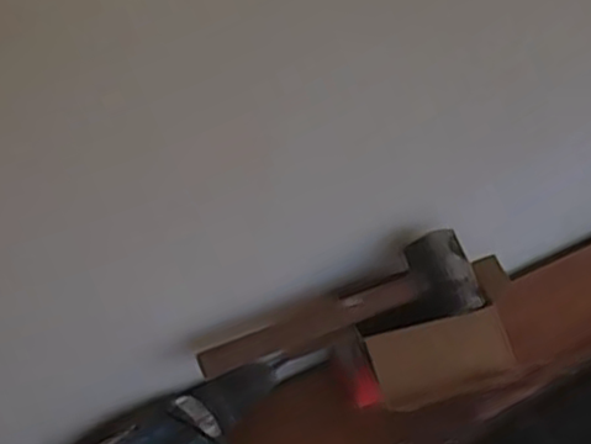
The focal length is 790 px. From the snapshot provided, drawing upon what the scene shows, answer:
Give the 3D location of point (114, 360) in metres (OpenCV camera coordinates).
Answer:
(-0.147, 0.113, 0.648)

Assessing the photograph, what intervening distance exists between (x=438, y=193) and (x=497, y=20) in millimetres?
178

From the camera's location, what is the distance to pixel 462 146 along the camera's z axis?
798 millimetres

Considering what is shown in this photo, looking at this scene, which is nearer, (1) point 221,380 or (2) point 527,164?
(1) point 221,380

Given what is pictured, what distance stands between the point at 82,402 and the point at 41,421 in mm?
34

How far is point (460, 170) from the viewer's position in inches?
31.87

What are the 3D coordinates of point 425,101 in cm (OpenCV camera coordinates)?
(12.3, -11.2, 75.5)

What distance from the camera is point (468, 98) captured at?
2.521 ft

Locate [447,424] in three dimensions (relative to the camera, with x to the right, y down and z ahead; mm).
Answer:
(142, 189, 718)

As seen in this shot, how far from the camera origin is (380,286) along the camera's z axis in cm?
71.0

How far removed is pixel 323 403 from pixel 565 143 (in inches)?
15.01

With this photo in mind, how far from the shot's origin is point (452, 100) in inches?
30.12

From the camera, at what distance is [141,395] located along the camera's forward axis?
666mm

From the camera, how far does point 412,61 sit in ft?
2.362

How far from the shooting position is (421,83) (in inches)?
29.15

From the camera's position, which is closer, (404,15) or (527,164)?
(404,15)

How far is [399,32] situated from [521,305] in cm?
30.0

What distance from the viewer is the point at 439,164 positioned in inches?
31.42

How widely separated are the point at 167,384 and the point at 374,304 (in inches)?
7.55

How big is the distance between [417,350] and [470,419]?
11.1 cm
